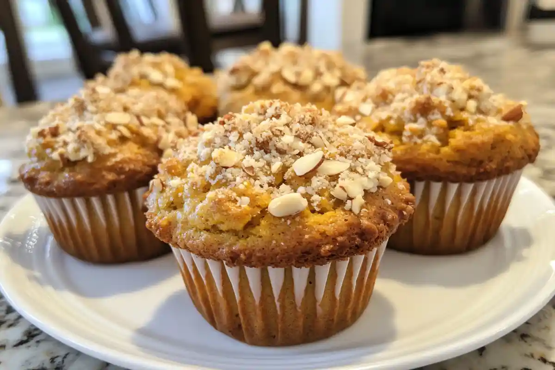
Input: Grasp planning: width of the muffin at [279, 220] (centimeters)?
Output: 7.5 cm
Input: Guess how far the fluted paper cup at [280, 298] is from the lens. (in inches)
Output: 8.7 in
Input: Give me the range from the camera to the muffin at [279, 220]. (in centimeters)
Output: 20.7 cm
